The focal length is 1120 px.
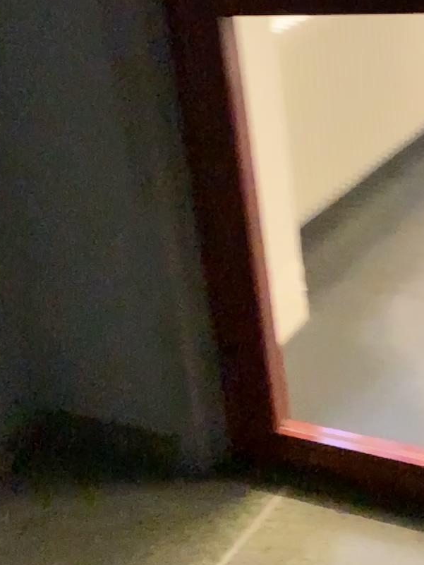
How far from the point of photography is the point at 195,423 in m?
2.47

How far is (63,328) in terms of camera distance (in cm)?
255

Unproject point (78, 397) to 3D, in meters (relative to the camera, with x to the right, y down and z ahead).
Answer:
(-0.31, 0.26, 2.62)

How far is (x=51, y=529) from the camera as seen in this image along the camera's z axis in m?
2.39

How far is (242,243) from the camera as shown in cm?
226

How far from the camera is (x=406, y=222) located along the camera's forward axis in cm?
360

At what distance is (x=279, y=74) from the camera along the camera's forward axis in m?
3.31

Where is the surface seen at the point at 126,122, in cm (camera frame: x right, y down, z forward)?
(-17, -31, 218)

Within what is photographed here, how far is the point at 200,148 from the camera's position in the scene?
2.17m

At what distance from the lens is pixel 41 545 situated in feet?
7.69

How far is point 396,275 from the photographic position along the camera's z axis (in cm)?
325
